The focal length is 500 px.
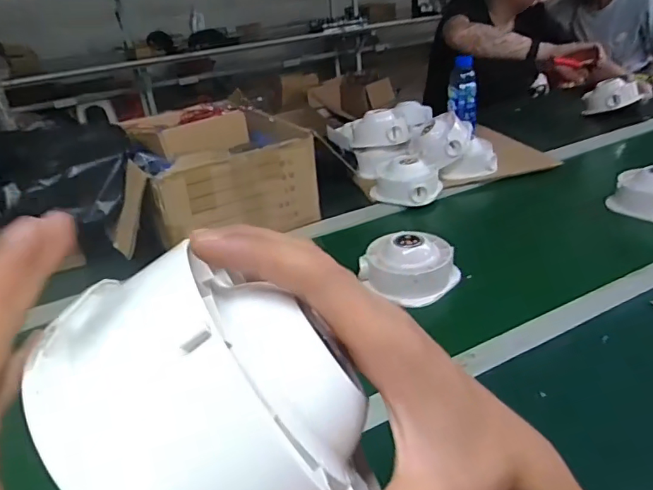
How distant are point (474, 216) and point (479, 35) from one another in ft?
1.84

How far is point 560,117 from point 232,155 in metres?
1.04

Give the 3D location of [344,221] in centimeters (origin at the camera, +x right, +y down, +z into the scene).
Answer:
(3.5, -4.5, 97.8)

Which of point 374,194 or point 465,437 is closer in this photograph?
point 465,437

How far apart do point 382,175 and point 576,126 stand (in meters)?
0.65

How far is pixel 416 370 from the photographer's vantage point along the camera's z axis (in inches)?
7.22

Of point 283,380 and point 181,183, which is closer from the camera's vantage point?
point 283,380

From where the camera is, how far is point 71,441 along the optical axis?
0.414ft

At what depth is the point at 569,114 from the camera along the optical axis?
1.41m

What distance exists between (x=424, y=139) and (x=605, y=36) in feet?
4.78

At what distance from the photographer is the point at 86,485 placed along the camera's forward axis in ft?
0.41

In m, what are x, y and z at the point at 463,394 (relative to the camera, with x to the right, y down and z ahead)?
(0.053, 0.058, 0.195)

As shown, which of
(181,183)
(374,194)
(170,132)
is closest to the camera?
(181,183)

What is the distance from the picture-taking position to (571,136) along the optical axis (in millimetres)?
1314

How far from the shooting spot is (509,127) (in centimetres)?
152.7

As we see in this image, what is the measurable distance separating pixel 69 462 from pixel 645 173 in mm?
1013

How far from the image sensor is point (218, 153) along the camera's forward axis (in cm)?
82.6

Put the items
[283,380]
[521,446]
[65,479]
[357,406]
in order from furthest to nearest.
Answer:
1. [521,446]
2. [357,406]
3. [283,380]
4. [65,479]

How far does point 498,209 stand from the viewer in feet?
3.74

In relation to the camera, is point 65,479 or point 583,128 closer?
point 65,479

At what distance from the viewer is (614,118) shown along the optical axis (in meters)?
1.37

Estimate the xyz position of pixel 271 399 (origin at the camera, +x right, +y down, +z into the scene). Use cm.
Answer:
(-1.7, 4.7, 15.4)

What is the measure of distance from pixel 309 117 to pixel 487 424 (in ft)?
6.24
